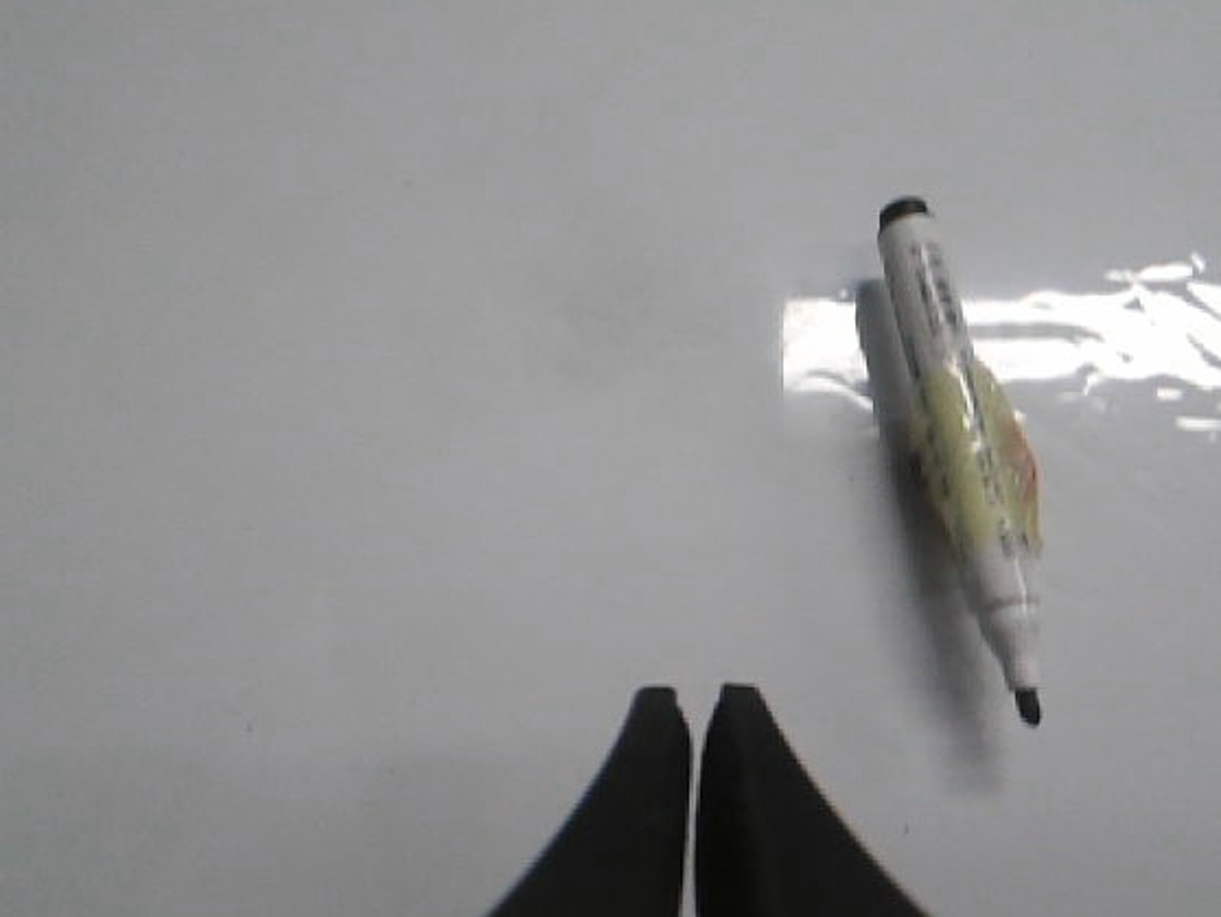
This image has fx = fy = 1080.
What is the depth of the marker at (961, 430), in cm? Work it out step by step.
Real size ~ 10.9 cm
Opposite edges: (879, 219), (1038, 626)
Size in the image = sqrt((1038 - 879)**2 + (626 - 219)**2) = 437 px
Depth = focal length * real size / size in the image = 1080 * 10.9 / 437 = 26.9 cm
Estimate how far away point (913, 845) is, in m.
0.242
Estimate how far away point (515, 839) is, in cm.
23.8
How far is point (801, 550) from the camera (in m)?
0.268
